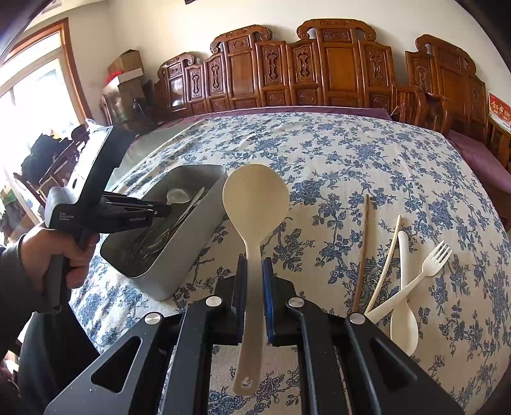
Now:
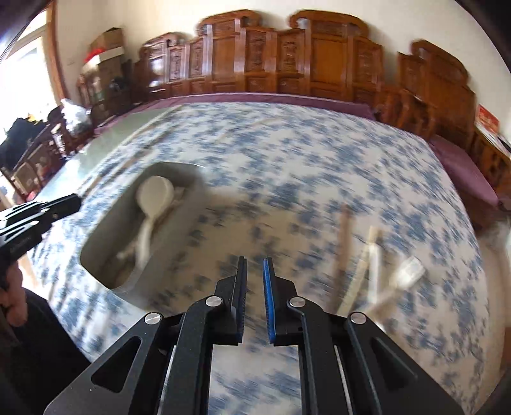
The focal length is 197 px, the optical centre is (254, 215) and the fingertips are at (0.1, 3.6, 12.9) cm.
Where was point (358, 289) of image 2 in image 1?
[384, 276]
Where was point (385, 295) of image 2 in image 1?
[414, 282]
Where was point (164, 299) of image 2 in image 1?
[185, 292]
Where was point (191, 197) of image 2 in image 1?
[214, 195]
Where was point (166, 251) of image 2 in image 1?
[187, 245]
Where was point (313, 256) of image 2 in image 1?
[338, 246]
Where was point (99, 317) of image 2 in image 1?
[116, 310]
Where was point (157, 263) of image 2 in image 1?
[178, 258]
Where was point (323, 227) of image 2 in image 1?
[346, 218]
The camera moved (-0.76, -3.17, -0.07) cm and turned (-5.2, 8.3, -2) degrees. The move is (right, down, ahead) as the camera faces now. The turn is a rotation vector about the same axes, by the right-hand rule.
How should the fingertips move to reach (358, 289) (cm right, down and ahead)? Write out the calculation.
In image 1: (384, 276)
Lens distortion: noticeable, but triangulation still works here
Without the rotation = (384, 276) rotated by (5.2, -8.3, 2) degrees = (342, 257)
Disparity in y = 257 − 289 = -32 px
Pixels from centre = 257 − 215 = 42 px
Depth = (focal length × move down − pixels from centre × move ahead) ÷ disparity = (197 × (-3.17) − 42 × (-0.07)) ÷ (-32) = (-624.49 − (-2.94)) ÷ (-32) = -621.55 ÷ (-32) = 19.4 cm
Right of the camera ≈ 12.0 cm
Down from the camera ≈ 8.6 cm
From the fingertips = (right, down, depth) − fingertips = (12.0, 8.6, 19.4) − (0.1, 3.6, 12.9) = (11.9, 5.0, 6.5) cm
Would closing now pinch that exact spot? no
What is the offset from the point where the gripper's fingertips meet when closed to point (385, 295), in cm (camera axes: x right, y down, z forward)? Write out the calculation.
In image 1: (414, 282)
Lens distortion: noticeable, but triangulation still works here
Without the rotation = (414, 282) rotated by (5.2, -8.3, 2) degrees = (366, 262)
Disparity in y = 262 − 295 = -33 px
Pixels from centre = 262 − 215 = 47 px
Depth = (focal length × move down − pixels from centre × move ahead) ÷ disparity = (197 × (-3.17) − 47 × (-0.07)) ÷ (-33) = (-624.49 − (-3.29)) ÷ (-33) = -621.2 ÷ (-33) = 18.8 cm
Right of the camera ≈ 16.1 cm
Down from the camera ≈ 9.8 cm
From the fingertips = (right, down, depth) − fingertips = (16.1, 9.8, 18.8) − (0.1, 3.6, 12.9) = (16.0, 6.2, 5.9) cm
Would closing now pinch that exact spot? no
